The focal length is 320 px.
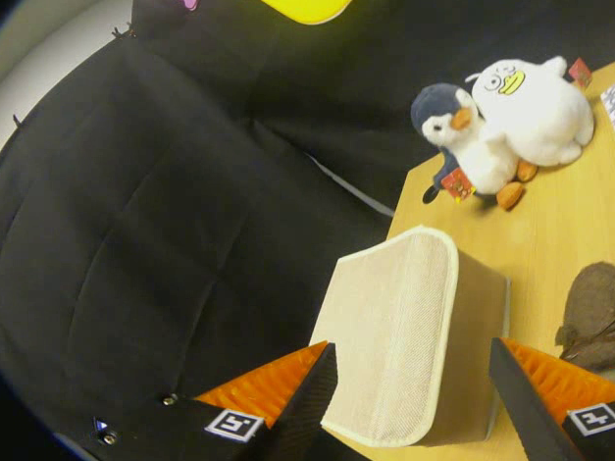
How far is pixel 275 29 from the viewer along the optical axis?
1.885ft

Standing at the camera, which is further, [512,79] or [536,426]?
[512,79]

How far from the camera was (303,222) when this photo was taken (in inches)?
40.49

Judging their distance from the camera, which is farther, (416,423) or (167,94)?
(167,94)

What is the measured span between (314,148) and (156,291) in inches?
26.78

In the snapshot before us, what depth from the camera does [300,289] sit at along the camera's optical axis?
38.68 inches

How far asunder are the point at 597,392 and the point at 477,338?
0.719ft

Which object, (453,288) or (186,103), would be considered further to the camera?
(186,103)

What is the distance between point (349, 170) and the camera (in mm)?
949

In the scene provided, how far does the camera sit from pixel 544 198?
0.34 m

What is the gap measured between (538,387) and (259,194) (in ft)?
3.21

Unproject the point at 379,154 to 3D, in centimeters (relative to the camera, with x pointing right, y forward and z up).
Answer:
(18.7, 81.7, 23.6)

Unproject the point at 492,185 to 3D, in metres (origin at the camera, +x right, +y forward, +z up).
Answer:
(0.275, 0.412, 0.077)

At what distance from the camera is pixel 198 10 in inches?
23.25

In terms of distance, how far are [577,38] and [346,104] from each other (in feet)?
1.77

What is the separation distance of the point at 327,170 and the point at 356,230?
25.3 cm

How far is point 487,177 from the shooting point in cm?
40.8

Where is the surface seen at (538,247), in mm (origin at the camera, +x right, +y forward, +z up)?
(274, 307, -29)

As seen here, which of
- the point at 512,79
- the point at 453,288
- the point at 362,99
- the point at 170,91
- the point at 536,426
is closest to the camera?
the point at 536,426

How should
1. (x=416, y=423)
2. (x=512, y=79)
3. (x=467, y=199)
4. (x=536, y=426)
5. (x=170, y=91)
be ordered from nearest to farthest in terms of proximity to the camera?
(x=536, y=426) → (x=416, y=423) → (x=512, y=79) → (x=467, y=199) → (x=170, y=91)

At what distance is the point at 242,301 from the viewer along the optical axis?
920mm

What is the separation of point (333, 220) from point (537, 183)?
73.0cm

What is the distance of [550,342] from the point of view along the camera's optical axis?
0.746ft
